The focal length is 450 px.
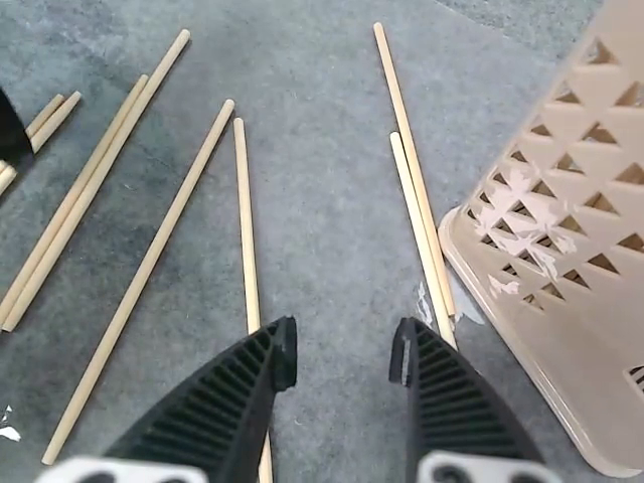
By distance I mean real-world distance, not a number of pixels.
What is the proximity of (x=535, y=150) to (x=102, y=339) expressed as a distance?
0.630 ft

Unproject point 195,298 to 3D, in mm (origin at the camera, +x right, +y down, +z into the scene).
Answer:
(-64, 26, 213)

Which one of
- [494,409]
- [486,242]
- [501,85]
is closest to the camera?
[494,409]

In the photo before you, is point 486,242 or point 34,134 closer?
point 486,242

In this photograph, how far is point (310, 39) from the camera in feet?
0.918

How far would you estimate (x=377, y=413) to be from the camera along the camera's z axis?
8.01 inches

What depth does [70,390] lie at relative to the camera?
0.193 m

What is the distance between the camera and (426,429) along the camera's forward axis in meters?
0.087

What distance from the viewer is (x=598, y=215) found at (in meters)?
0.144

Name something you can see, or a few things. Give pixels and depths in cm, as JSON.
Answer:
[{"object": "basket wall", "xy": [564, 243], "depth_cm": 16.3}]

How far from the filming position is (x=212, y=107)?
9.99 inches

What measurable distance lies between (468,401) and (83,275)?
0.187 meters

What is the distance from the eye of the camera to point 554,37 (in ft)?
0.998

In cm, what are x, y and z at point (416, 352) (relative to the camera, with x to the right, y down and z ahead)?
(2.1, 2.7, 11.2)

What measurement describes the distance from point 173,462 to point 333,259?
155 millimetres

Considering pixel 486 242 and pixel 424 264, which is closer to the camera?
pixel 486 242

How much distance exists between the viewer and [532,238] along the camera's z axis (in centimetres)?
17.8

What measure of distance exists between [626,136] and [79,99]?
253mm
